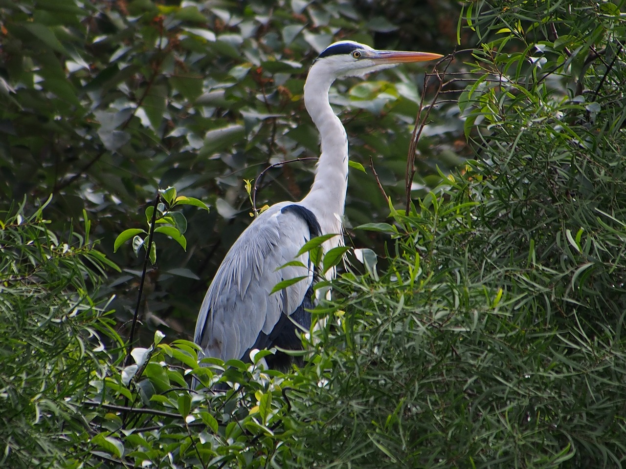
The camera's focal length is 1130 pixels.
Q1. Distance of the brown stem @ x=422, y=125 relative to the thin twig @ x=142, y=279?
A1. 0.49 meters or so.

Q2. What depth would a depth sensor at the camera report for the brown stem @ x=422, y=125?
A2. Maybe 1.76 meters.

